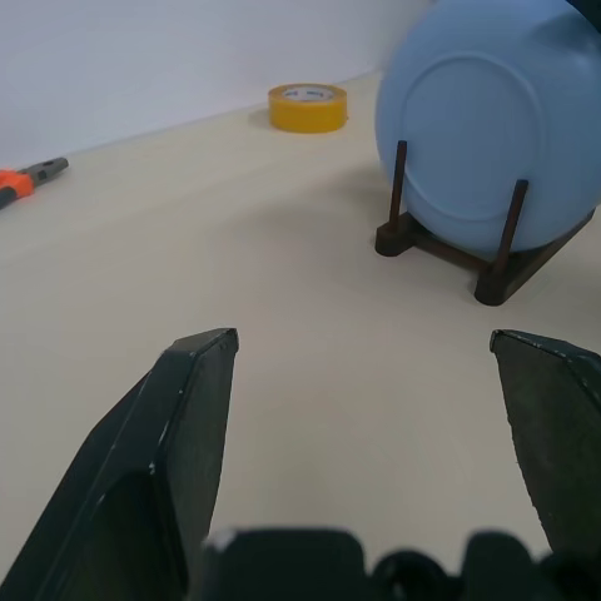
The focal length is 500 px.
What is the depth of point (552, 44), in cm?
27.4
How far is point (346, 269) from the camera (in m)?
0.389
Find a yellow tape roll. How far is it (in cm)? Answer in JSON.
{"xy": [299, 107], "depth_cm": 62.7}
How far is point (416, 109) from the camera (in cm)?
33.9
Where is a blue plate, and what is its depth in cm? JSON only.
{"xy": [500, 90], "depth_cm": 29.6}
